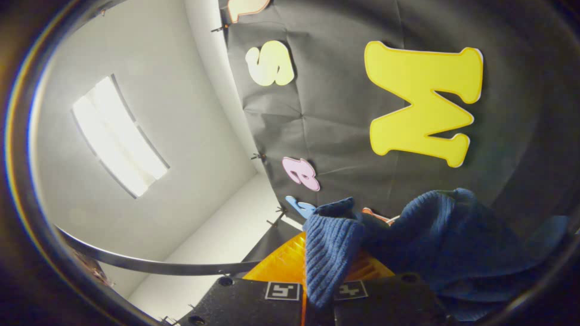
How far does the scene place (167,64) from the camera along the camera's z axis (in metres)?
1.52

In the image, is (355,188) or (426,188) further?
(355,188)

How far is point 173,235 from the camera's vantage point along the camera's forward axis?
2.09 m

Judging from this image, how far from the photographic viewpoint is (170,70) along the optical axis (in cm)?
158.1

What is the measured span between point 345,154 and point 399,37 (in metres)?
0.46

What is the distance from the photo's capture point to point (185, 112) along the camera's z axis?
1.90 m

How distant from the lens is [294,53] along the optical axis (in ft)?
1.82

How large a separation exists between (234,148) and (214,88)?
929 millimetres

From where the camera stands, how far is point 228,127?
235.3 cm

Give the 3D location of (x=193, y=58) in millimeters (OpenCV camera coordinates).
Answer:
(-1186, -1328, 1691)

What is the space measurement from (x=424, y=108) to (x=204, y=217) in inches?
107.87

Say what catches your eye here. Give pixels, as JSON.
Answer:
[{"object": "light panel", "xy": [118, 137]}, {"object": "dark curved bar", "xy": [172, 266]}]

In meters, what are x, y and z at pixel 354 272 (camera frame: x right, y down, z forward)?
(0.029, 0.062, 0.075)

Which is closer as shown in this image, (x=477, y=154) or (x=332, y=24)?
(x=477, y=154)

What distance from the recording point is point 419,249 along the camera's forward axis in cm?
9.1

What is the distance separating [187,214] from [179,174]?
62.6 cm

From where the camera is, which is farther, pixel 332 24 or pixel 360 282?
pixel 332 24

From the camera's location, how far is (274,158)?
1032mm
